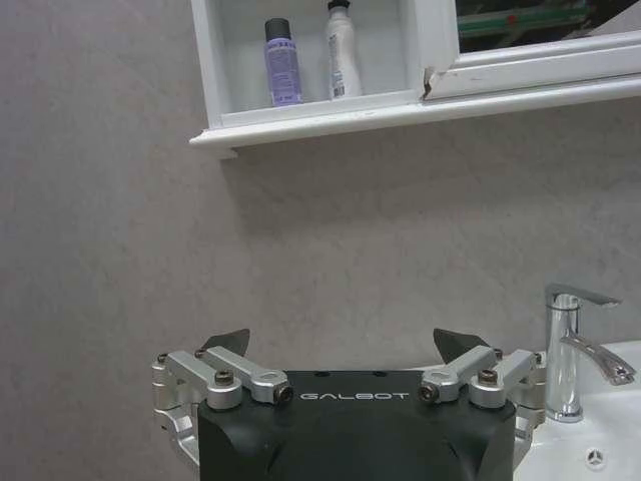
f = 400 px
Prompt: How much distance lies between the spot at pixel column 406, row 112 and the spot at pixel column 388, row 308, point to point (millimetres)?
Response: 304 millimetres or so.

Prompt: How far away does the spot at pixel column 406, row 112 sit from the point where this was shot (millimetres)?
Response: Roughly 490 millimetres from the viewpoint.

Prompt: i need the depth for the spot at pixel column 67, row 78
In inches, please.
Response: It's about 24.2 inches away.

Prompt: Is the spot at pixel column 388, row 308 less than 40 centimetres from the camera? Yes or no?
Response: No

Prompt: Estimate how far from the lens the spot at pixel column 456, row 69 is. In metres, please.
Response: 0.488 metres from the camera.

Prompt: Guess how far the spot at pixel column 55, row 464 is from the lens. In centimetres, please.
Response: Roughly 67.2 centimetres from the viewpoint.

